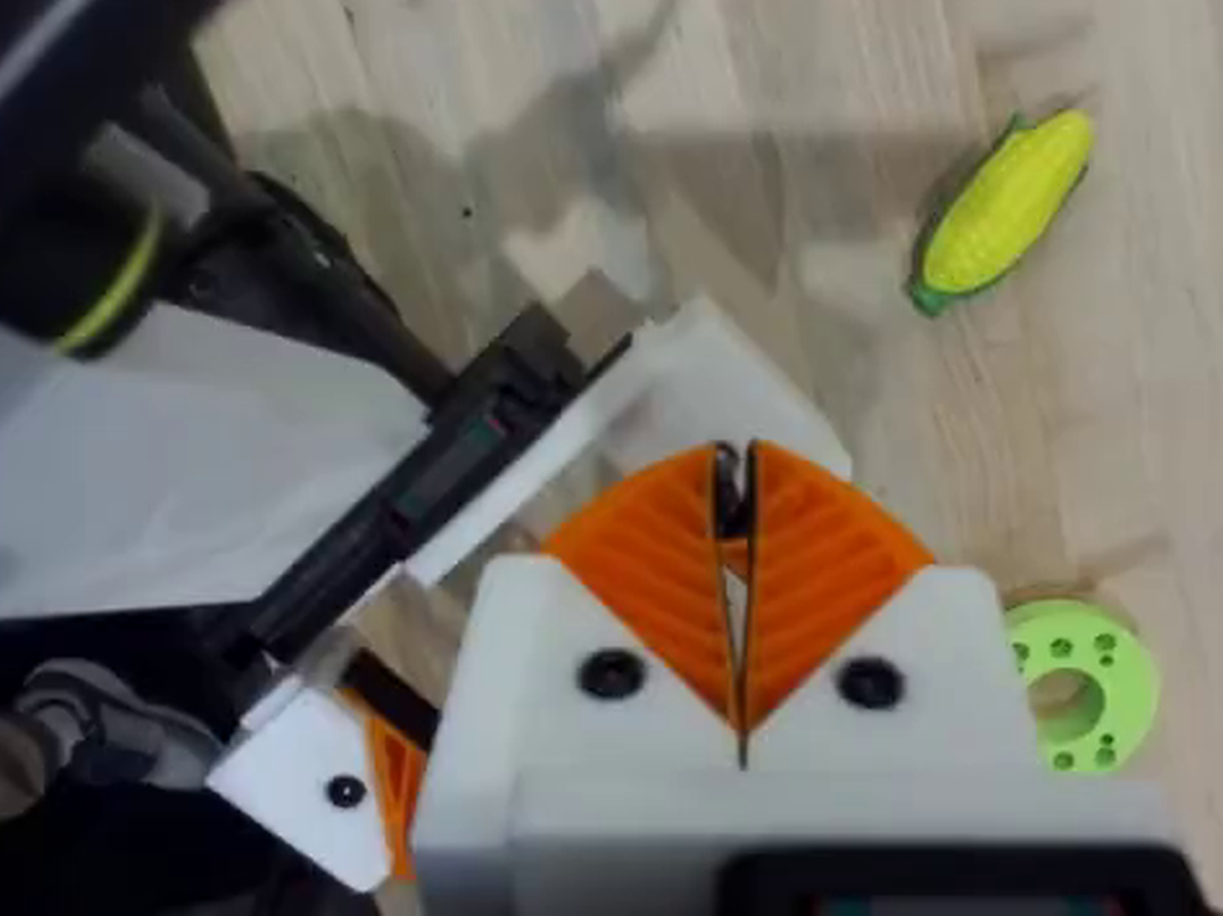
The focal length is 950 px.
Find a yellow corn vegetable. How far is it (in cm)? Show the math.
Pixel: (1001, 208)
Edges: (921, 309), (1080, 112)
Size in pixels = sqrt((1080 - 921)**2 + (309 - 112)**2) = 253 px
Real size ~ 9.4 cm
Distance = focal length * real size / size in pixels = 950 * 9.4 / 253 = 35.3 cm
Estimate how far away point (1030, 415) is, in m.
0.408
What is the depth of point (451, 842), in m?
0.103
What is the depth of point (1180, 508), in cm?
42.2
